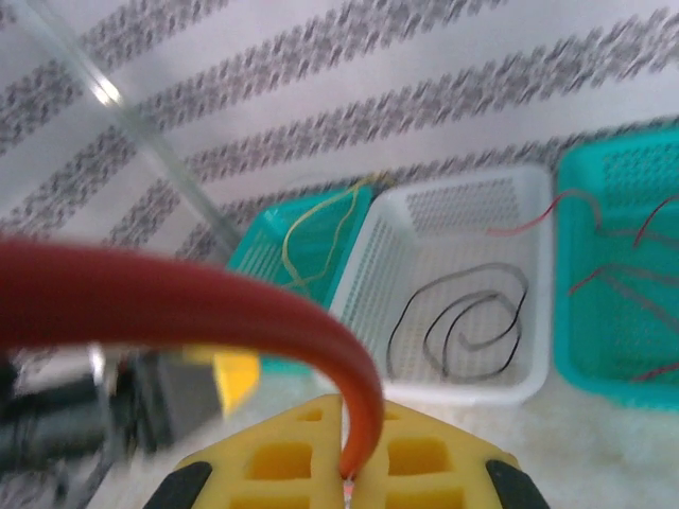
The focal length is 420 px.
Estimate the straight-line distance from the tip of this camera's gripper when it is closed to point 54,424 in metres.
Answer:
0.26

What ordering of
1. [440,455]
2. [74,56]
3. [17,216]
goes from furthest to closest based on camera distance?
[74,56] > [17,216] > [440,455]

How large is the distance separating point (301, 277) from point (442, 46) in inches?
18.03

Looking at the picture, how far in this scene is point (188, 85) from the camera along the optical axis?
73.5 centimetres

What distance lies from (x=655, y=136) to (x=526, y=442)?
39.5 cm

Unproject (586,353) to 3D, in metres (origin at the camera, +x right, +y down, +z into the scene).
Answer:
(0.247, 0.095, 0.414)

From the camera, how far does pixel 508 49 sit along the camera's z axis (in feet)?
1.71

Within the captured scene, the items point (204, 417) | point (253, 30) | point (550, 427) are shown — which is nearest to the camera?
point (204, 417)

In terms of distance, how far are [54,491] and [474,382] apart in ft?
2.34

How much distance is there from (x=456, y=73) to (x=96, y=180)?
662mm

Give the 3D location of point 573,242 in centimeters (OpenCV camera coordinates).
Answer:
(26.1, -1.9, 46.3)

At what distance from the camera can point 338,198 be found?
0.76 meters

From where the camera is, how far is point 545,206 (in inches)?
20.03

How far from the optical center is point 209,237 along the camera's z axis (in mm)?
993

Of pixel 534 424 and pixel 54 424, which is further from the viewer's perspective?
pixel 534 424

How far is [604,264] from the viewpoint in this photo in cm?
52.7

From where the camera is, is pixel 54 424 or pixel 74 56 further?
pixel 74 56

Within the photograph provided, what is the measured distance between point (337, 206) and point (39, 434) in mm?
580

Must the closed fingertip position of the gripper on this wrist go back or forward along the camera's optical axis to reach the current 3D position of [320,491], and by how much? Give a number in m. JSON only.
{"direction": "back", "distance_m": 0.037}

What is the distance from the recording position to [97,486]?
0.74 m

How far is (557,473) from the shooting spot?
0.41 metres

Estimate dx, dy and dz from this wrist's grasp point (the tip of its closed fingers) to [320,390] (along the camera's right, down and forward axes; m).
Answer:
(-0.028, 0.157, 0.514)

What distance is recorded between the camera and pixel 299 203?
801 millimetres

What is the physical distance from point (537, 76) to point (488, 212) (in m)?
0.19

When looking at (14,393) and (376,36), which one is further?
(376,36)

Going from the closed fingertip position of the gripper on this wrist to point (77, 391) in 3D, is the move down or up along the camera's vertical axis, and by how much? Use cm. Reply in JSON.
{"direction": "down", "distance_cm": 5.2}

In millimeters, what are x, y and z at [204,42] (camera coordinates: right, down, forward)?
(-216, -345, 661)
